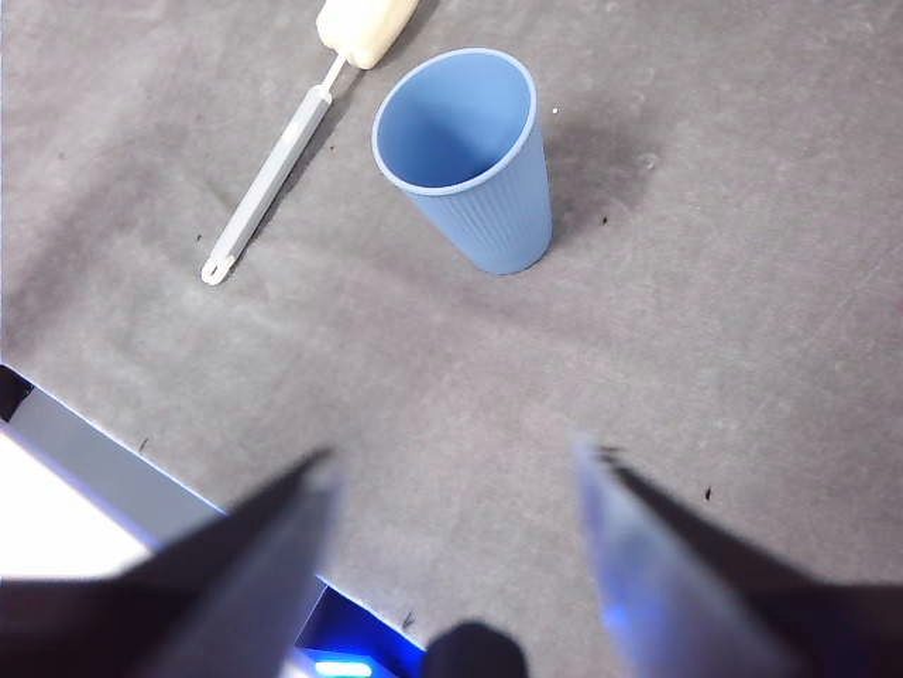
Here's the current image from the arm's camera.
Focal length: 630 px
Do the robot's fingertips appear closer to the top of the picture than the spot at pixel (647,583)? Yes.
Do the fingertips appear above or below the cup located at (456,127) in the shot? Below.
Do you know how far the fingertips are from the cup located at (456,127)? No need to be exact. 27 centimeters.
